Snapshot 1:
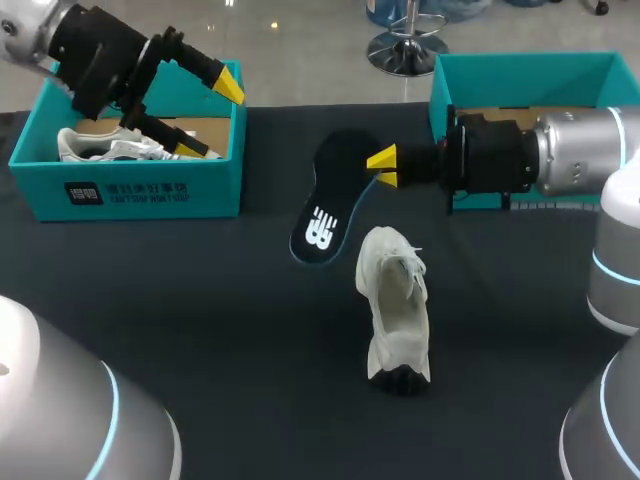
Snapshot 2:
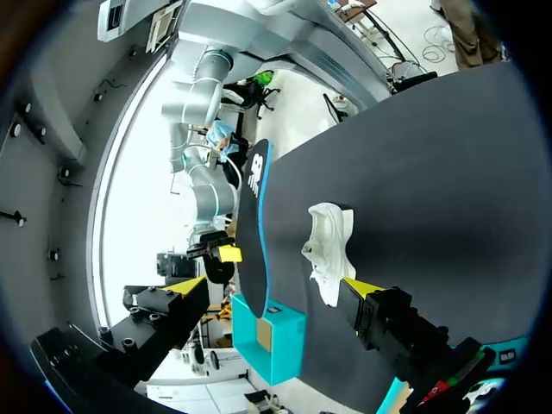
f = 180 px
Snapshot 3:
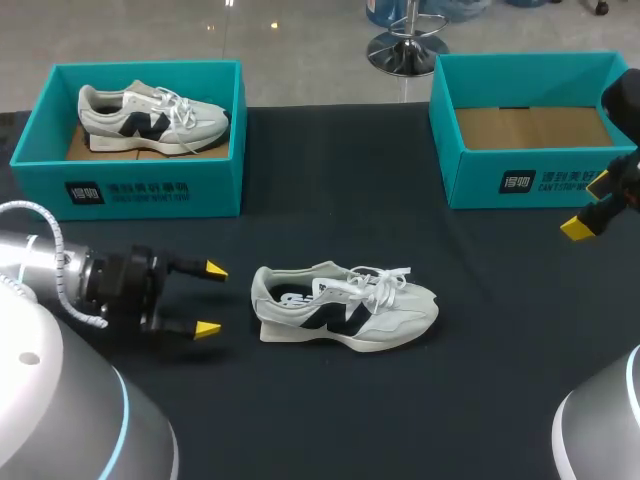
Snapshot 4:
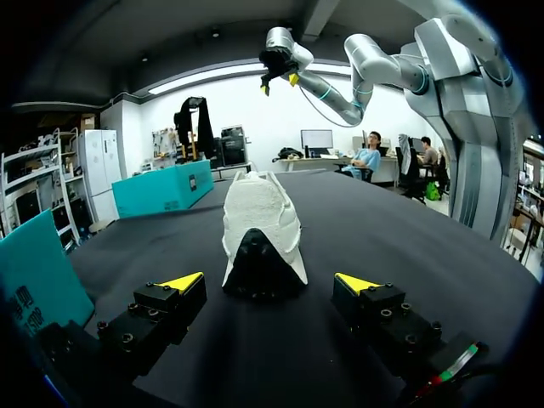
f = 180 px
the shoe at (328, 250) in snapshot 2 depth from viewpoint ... 16.6 inches
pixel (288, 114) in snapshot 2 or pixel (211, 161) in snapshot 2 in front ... pixel (288, 114) in snapshot 2
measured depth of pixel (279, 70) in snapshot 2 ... 107.4 inches
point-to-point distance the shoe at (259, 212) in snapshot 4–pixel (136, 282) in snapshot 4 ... 8.2 inches
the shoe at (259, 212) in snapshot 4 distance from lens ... 5.9 inches
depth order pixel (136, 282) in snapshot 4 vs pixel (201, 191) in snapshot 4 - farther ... pixel (201, 191) in snapshot 4
